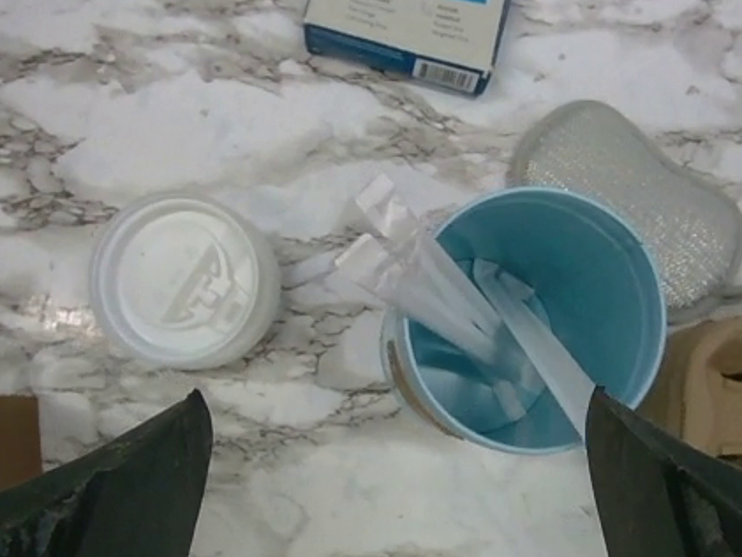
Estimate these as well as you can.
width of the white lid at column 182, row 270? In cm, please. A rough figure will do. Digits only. 10
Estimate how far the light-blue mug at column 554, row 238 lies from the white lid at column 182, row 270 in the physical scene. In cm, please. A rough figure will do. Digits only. 20
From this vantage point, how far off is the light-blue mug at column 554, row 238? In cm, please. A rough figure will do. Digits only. 33
